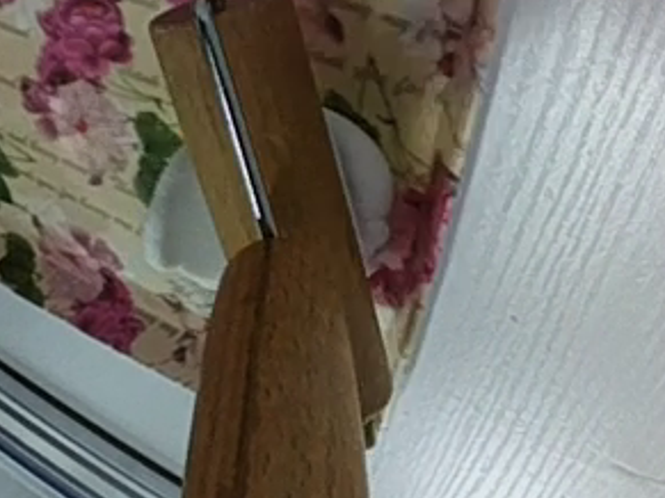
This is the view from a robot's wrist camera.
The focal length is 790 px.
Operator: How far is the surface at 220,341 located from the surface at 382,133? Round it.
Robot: The distance separating the surface at 220,341 and the surface at 382,133 is roughly 3 inches.
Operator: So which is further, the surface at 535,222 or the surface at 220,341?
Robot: Between the surface at 220,341 and the surface at 535,222, the one that lies farther from the camera is the surface at 535,222.
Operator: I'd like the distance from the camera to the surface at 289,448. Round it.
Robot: The depth at the surface at 289,448 is 4 inches.
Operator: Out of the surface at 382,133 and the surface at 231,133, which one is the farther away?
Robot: Depth comparison of the surface at 382,133 and the surface at 231,133: the farther is the surface at 382,133.
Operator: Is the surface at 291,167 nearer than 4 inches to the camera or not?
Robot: no
